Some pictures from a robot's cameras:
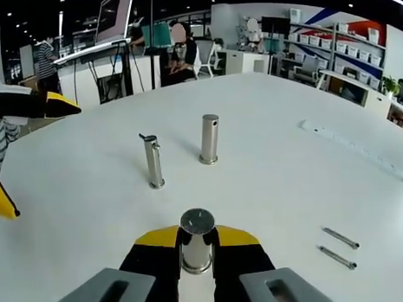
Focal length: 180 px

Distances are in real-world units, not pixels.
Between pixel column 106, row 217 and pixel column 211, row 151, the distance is 0.150 m.
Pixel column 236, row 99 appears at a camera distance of 0.494 m.
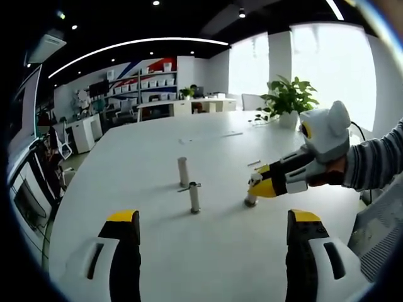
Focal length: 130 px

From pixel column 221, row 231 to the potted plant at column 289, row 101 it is 0.816 m.
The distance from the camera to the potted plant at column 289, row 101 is 0.673 m.
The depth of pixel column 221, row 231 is 0.184 m.
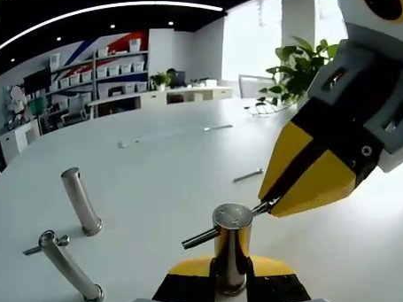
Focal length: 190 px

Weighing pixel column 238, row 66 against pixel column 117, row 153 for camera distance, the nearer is pixel column 117, row 153.
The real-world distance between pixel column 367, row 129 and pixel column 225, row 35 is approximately 4.738 m.
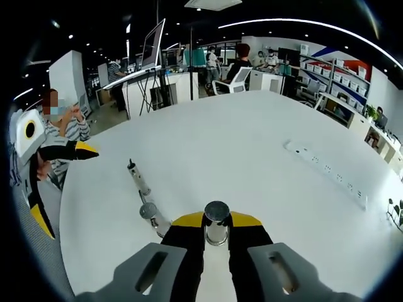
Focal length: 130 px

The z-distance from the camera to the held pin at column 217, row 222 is 0.095 m.
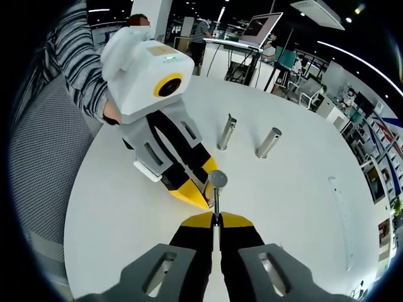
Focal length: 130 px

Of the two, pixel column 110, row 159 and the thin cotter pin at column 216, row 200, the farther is pixel column 110, row 159.
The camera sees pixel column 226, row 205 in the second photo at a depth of 0.236 m.
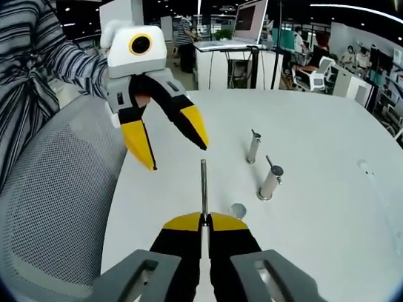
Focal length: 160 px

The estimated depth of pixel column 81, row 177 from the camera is 0.224 m.
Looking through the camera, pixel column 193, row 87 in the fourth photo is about 1.845 m away.
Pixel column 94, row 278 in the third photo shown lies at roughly 0.106 m from the camera.
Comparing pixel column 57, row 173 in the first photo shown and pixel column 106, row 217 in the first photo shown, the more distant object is pixel column 57, row 173 in the first photo shown.
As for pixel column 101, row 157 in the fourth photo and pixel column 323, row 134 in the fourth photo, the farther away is pixel column 323, row 134 in the fourth photo.
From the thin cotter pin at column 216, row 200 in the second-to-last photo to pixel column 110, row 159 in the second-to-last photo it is 0.183 m.
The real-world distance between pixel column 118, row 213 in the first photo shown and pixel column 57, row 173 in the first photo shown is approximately 0.137 m.
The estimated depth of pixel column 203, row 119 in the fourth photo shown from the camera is 0.410 m.
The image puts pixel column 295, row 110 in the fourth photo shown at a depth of 0.546 m.
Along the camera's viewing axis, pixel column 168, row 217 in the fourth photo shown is 0.171 m out.
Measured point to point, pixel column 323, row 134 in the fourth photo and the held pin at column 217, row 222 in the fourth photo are 0.524 m apart.
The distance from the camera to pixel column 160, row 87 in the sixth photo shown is 0.169 m.
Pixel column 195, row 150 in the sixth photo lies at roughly 0.321 m from the camera.
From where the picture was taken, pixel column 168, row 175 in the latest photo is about 0.274 m away.
